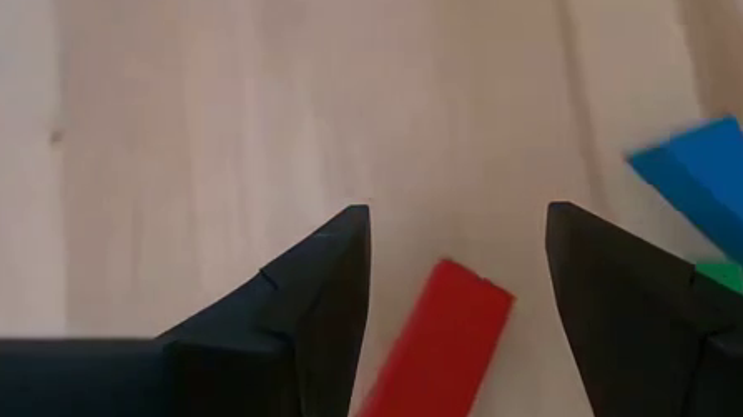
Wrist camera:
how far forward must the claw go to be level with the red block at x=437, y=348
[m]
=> 0.032 metres.
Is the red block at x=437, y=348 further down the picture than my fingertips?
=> Yes.
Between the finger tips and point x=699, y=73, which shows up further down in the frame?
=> The finger tips.
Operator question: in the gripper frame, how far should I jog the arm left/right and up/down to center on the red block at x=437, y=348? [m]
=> Left: 0.001 metres and down: 0.056 metres.
